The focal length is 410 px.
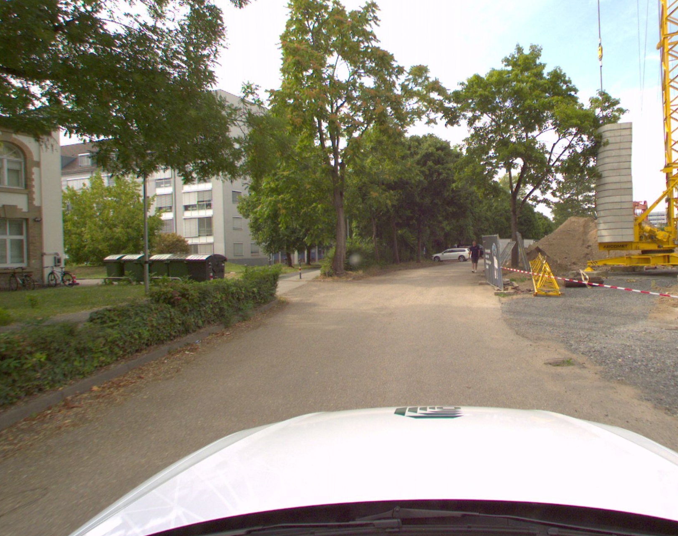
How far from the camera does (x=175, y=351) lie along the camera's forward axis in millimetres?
6705

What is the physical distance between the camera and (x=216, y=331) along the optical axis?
26.6 feet

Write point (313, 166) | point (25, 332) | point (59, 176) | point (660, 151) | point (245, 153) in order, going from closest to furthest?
point (25, 332), point (245, 153), point (660, 151), point (313, 166), point (59, 176)

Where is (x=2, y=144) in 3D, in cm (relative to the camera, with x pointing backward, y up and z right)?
(-1862, 476, -1259)

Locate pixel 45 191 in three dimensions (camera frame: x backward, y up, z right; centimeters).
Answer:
(-2305, 373, -1378)

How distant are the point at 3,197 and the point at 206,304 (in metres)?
18.9

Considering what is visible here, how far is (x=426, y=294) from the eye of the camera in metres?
13.5

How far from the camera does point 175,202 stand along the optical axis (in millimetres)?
53479

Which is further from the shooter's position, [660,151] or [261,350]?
[660,151]

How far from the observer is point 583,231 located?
28628mm

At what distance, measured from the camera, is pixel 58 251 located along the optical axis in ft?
77.1

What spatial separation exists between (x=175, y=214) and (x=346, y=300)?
150 ft

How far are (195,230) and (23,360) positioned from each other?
49.6m

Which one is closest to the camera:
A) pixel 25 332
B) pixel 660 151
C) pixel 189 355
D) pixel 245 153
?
pixel 25 332

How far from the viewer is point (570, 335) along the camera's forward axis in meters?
6.72

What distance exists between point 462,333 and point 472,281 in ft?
34.8

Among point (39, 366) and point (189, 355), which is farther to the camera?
point (189, 355)

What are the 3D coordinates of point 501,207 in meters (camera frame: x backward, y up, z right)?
(-64.28, 10.09, 27.62)

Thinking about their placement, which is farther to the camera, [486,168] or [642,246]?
[486,168]

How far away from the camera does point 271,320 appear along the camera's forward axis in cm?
931

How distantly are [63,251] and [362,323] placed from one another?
20.6 m

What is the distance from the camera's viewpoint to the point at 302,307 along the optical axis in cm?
1145

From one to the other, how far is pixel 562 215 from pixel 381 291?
69.7 m
